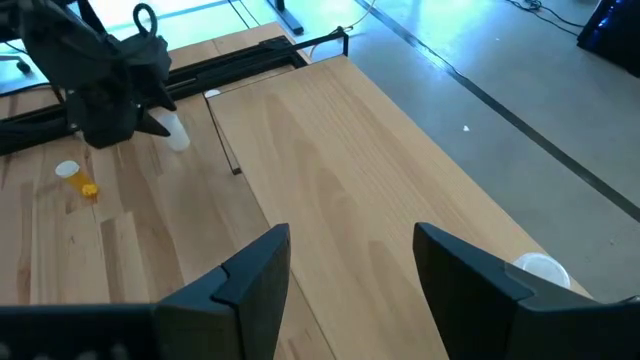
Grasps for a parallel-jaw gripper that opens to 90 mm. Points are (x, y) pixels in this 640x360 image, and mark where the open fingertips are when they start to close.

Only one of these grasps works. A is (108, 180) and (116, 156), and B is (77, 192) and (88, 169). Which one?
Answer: B

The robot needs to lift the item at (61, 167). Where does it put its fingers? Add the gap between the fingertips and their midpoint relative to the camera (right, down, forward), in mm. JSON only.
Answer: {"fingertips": [[63, 191], [94, 170]], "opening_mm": 47, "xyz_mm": [-362, 1, 468]}

